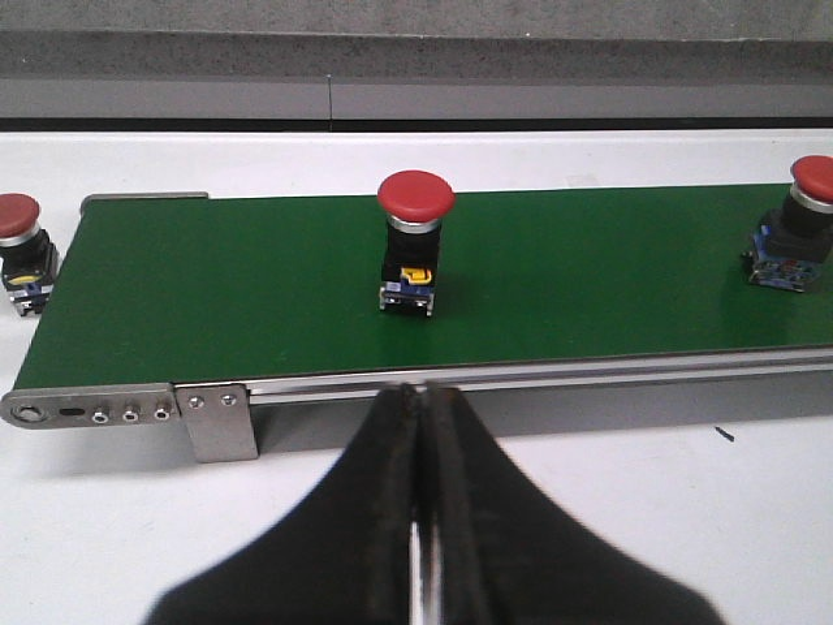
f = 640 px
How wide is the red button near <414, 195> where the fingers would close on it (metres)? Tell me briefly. Around 0.038 m across.
